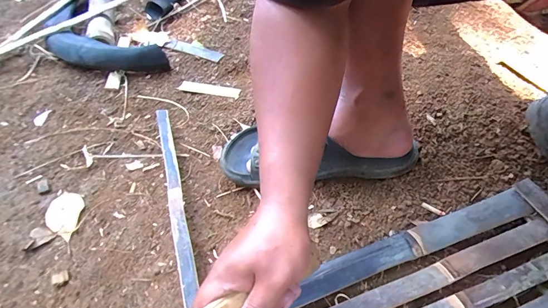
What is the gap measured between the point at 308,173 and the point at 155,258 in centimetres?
24.7

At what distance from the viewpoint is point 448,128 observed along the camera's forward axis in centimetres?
53.0

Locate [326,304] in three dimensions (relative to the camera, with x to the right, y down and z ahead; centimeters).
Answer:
(5.8, 16.9, 38.0)

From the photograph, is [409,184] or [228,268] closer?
[228,268]

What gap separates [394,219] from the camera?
1.487 ft

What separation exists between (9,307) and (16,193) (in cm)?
18.7

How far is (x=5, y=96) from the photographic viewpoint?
2.219ft

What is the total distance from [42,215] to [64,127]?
19.4 cm

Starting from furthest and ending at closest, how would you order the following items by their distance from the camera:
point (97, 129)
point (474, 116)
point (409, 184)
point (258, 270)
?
point (97, 129)
point (474, 116)
point (409, 184)
point (258, 270)

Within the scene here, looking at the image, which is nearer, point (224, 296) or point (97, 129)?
point (224, 296)

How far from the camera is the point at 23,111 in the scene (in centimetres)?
64.4

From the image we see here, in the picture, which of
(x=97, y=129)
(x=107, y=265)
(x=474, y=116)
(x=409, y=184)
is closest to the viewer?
(x=107, y=265)

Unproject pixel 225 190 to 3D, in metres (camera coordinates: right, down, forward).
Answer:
(-0.073, 0.056, 0.513)

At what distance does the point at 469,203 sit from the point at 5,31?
1.055 meters

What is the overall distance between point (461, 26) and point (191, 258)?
0.719m

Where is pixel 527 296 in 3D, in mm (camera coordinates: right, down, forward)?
(276, 155, 370)

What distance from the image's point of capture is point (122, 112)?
0.636 metres

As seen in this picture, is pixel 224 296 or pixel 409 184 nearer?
pixel 224 296

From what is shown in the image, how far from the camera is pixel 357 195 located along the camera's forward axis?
484 mm

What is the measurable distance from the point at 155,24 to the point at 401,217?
2.385 ft

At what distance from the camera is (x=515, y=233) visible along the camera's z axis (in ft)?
1.366

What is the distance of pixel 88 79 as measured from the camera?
0.711 m

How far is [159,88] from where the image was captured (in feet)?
2.230
